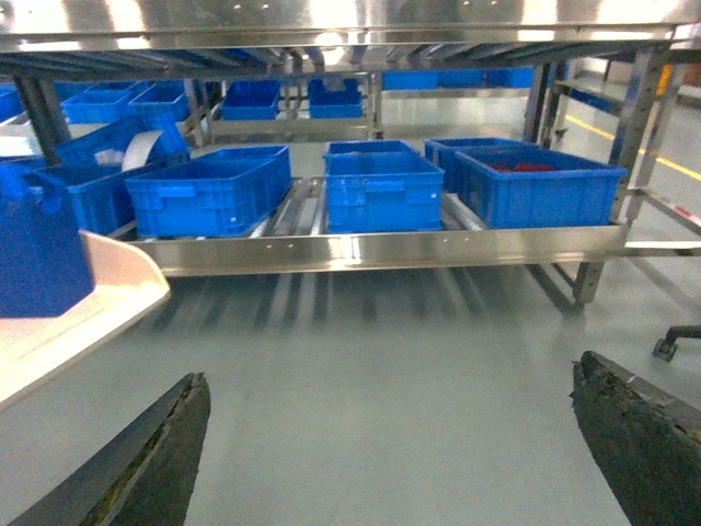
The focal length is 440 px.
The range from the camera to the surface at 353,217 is 1.3 meters.
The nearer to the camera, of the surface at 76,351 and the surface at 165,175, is the surface at 76,351.
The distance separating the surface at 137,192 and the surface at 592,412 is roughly 1.3 meters.
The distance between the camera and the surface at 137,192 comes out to 1.2 meters.
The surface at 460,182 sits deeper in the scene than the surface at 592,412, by 1.4 meters.
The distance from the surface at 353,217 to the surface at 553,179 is 0.6 meters.
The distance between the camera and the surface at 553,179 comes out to 1.2 meters.
